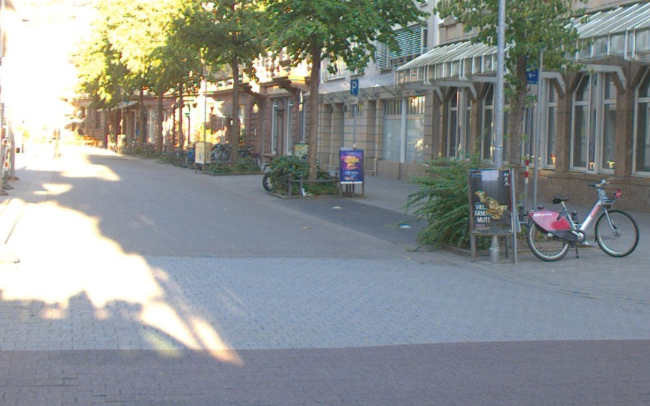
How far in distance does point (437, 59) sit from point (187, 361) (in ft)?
77.9

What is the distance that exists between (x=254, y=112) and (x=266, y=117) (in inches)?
114

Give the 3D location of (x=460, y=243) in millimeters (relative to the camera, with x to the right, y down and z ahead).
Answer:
(2031, 589, 15291)

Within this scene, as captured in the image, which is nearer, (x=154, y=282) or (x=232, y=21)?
(x=154, y=282)

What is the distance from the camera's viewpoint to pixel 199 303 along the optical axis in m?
9.87

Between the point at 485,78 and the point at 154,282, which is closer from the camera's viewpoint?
the point at 154,282

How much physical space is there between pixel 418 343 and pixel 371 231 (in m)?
10.6

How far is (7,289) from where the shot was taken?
10199 mm

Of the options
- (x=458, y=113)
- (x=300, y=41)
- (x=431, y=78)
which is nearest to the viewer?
(x=300, y=41)

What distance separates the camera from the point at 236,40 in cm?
4236

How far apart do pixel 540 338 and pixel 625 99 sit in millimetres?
14873

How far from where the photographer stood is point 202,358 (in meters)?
7.35

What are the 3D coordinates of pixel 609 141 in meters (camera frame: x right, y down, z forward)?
(6.65, -1.35, 23.43)

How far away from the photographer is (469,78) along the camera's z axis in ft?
89.4

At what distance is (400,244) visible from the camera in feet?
54.8

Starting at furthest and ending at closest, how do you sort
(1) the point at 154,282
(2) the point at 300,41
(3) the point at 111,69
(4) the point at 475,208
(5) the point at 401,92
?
1. (3) the point at 111,69
2. (5) the point at 401,92
3. (2) the point at 300,41
4. (4) the point at 475,208
5. (1) the point at 154,282

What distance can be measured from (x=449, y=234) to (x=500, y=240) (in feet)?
7.35

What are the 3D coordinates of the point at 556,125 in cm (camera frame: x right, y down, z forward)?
(599, -191, 2604)

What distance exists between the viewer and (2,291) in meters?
9.95

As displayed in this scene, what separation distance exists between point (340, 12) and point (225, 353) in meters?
20.8

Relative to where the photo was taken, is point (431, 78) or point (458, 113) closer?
point (431, 78)

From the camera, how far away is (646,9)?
19825mm

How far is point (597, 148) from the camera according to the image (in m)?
23.4
